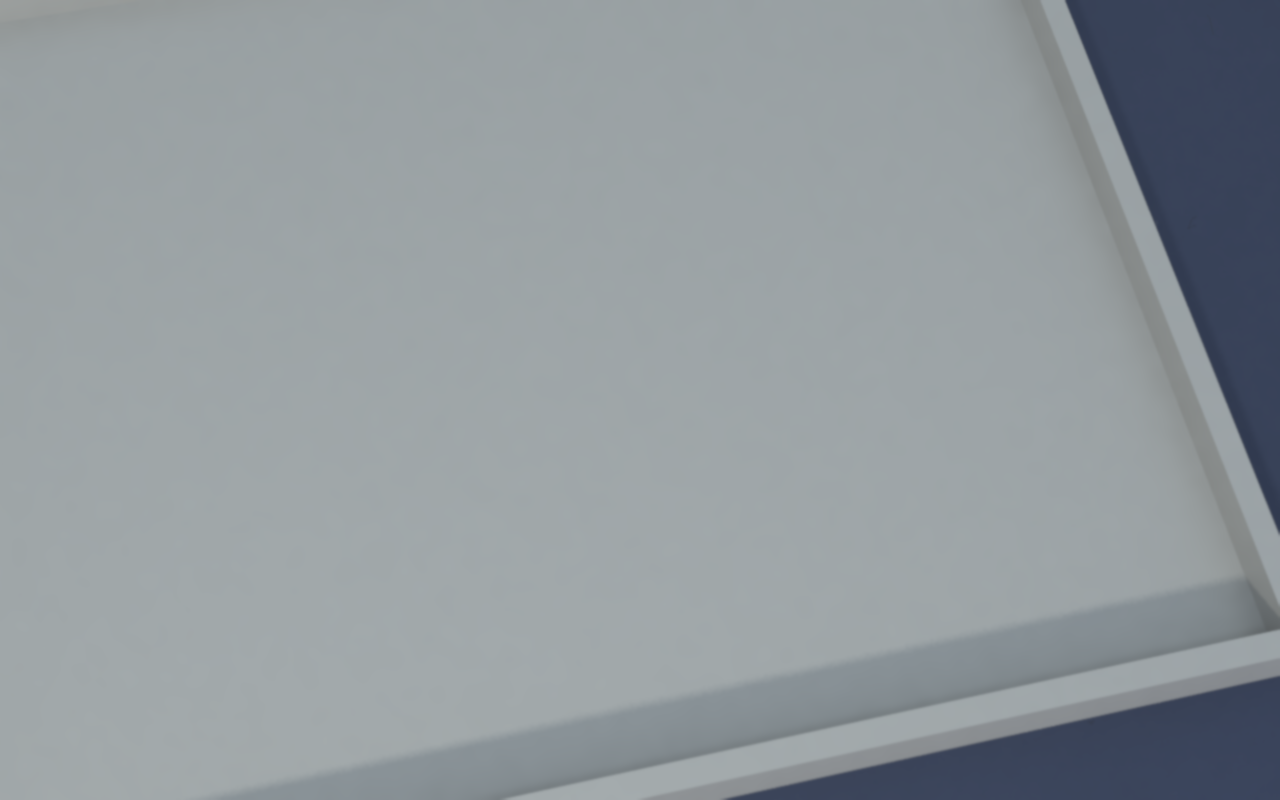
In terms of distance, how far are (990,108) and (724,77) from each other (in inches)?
2.09

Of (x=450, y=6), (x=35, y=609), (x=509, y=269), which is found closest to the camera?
(x=35, y=609)

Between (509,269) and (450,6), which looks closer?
(509,269)

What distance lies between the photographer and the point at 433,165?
39.8 centimetres

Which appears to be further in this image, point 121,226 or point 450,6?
point 450,6

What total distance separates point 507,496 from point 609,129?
8.1 centimetres

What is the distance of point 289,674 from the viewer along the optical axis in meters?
0.351

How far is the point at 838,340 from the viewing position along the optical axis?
0.384m

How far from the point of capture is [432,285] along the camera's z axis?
1.266 feet

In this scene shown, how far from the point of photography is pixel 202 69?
1.329 feet

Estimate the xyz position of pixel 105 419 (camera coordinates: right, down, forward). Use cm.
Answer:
(-9.6, 0.4, 37.0)

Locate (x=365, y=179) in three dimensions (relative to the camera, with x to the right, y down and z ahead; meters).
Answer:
(-0.053, -0.042, 0.395)

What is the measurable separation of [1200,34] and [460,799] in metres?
0.218

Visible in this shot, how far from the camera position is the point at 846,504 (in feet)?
1.212

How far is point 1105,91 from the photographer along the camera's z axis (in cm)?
41.6

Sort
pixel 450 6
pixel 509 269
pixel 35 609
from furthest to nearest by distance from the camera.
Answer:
pixel 450 6 → pixel 509 269 → pixel 35 609

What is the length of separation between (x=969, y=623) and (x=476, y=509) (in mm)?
89

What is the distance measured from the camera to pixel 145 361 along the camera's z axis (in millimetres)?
376

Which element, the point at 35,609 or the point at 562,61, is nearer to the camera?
the point at 35,609

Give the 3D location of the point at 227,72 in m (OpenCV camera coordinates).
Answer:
(-0.081, -0.064, 0.405)

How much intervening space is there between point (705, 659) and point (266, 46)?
0.152 meters

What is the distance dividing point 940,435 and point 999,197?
0.054 meters

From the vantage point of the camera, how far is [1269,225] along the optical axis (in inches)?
15.89
